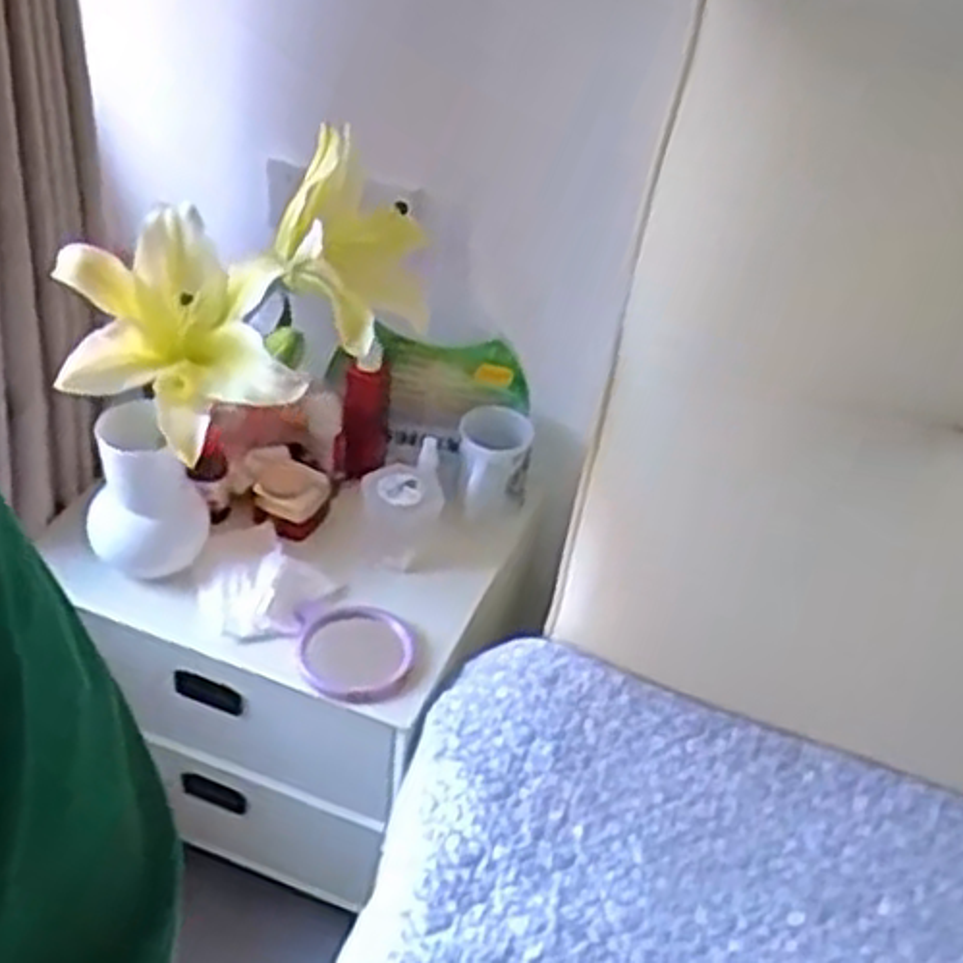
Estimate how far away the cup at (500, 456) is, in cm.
131.0
